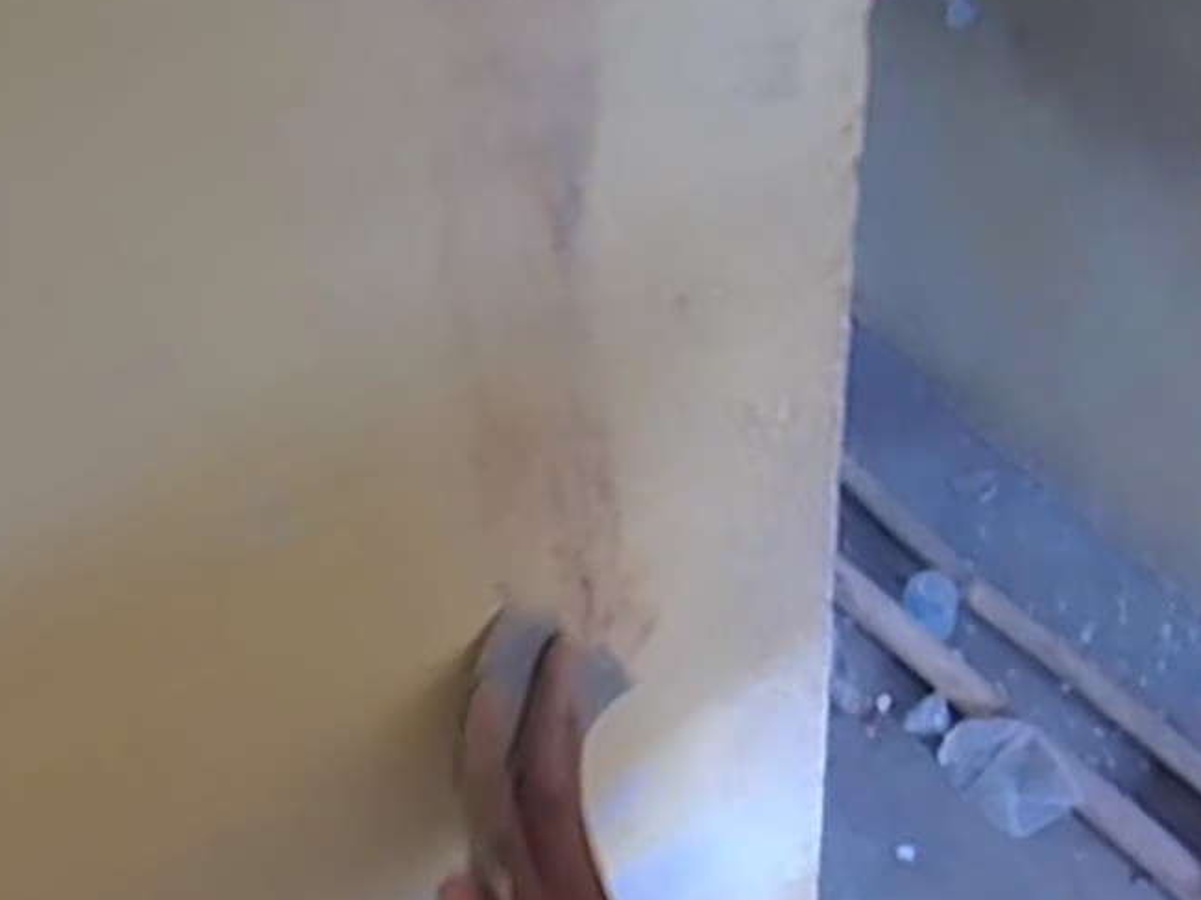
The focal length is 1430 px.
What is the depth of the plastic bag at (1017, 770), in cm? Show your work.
Edge pixels: (960, 720), (1060, 820)
Physical size ≈ 16.8 cm
Size in the image = √((1060 - 960)² + (820 - 720)²) = 141 px
Distance from the camera = focal length · physical size / size in the image = 1430 · 16.8 / 141 = 170.4 cm
